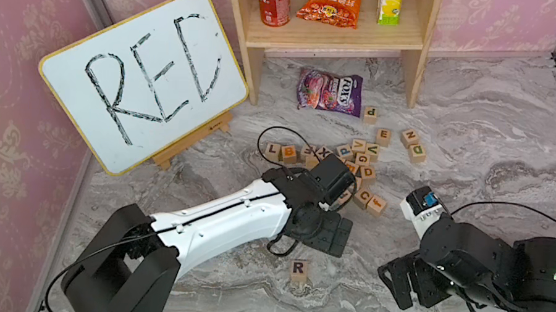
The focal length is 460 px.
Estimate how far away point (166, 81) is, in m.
0.95
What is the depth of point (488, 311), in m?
0.82
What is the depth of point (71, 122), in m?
0.87
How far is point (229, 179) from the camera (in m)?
0.99
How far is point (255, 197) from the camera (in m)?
0.58
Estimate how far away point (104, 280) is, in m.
0.47
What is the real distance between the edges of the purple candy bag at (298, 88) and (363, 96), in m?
0.16
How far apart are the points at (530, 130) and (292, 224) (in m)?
0.71
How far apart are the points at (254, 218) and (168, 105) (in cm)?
49.4
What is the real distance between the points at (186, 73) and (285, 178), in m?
0.44
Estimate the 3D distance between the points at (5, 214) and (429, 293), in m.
0.74
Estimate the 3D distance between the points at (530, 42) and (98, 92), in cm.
107.6
